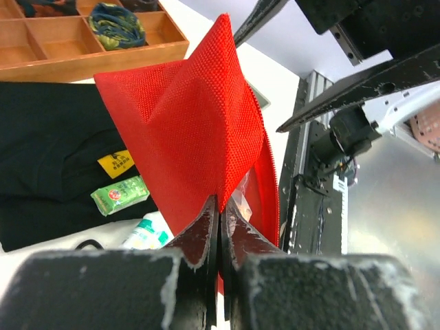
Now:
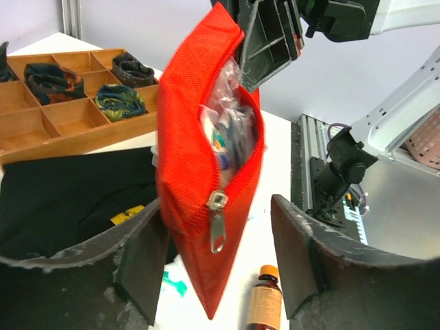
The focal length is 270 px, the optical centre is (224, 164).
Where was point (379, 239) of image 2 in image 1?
[358, 211]
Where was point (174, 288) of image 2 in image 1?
[156, 237]
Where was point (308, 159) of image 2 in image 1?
[309, 122]
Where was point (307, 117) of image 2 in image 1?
[318, 74]
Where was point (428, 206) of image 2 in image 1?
[413, 186]
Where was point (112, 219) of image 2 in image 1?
[99, 160]
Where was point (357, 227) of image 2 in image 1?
[341, 197]
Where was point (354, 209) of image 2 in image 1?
[343, 179]
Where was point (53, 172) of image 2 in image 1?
[38, 100]
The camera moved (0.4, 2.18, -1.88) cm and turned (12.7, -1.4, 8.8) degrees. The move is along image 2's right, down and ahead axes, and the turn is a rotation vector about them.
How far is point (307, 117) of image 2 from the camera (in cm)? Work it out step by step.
In image 1: (318, 74)
Lens distortion: small
Without the rotation = (318, 74) rotated by (-12.7, 1.4, -8.8) degrees = (311, 123)
Shift in y = 123 - 117 = 6 px, too small to triangulate
Depth ≈ 84.0 cm
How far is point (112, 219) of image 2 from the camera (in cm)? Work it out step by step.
In image 1: (99, 160)
Lens distortion: small
Without the rotation = (99, 160) rotated by (-12.7, 1.4, -8.8) degrees = (109, 239)
Shift in y = 239 - 219 = 20 px
Pixels from centre = 239 - 164 = 75 px
Depth = (focal length × move down - pixels from centre × move ahead) / shift = (270 × 2.18 - 75 × (-1.88)) / 20 = (588.6 - (-141)) / 20 = 729.6 / 20 = 36.5 cm
